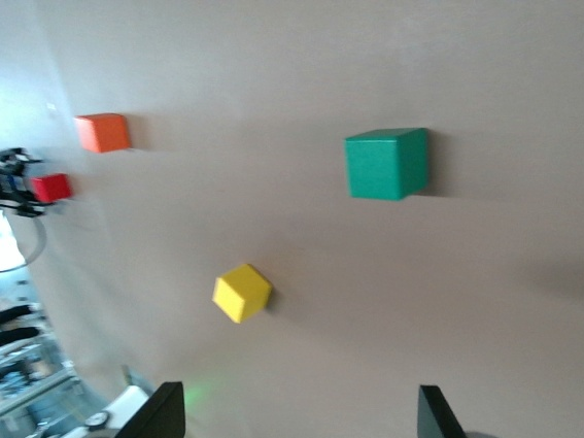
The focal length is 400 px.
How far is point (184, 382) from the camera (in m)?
0.839
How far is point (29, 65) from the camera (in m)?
0.738
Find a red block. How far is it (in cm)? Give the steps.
Position in the image: (52, 188)
Edges: (48, 175), (54, 200)
Size in the image = sqrt((54 - 48)**2 + (200 - 175)**2) = 26 px
Real size ~ 5.1 cm
Distance = focal length * real size / size in the image = 400 * 5.1 / 26 = 78.5 cm
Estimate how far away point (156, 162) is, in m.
0.593
